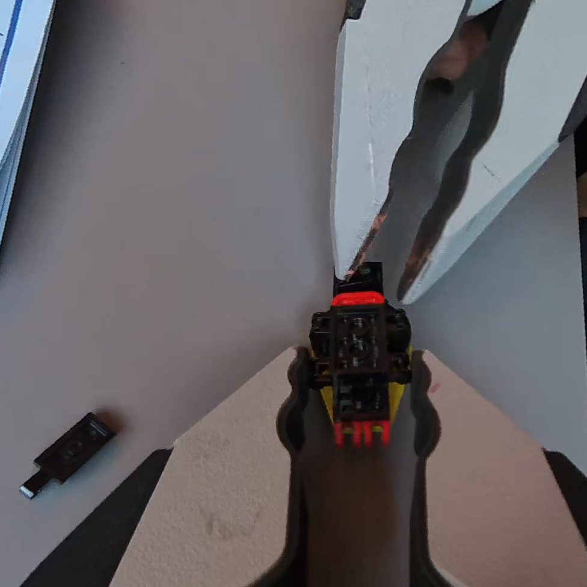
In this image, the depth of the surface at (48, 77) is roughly 6.4 inches.
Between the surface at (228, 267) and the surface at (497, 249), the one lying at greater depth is the surface at (497, 249).
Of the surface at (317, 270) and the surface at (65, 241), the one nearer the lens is the surface at (65, 241).
